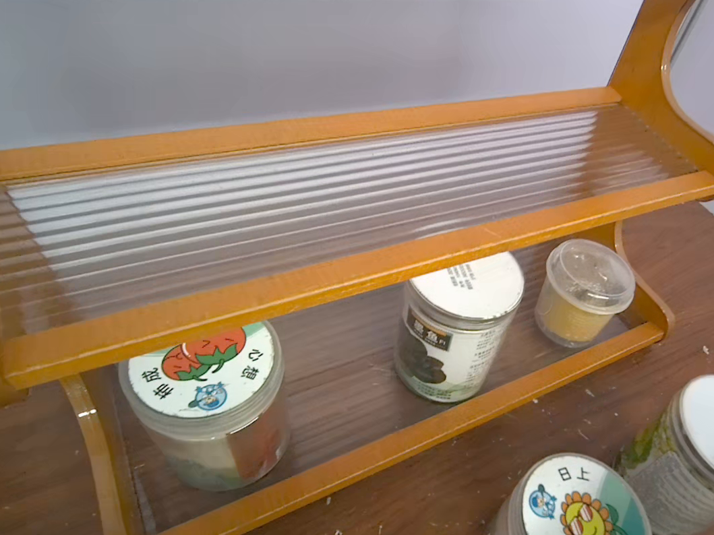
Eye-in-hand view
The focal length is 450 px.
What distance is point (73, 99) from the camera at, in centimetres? 47.8 cm.
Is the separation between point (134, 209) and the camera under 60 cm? Yes.
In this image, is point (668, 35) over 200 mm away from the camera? Yes.
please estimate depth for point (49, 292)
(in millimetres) 230 mm.
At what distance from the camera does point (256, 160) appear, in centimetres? 30.7 cm.
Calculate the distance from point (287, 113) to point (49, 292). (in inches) 14.5 in.
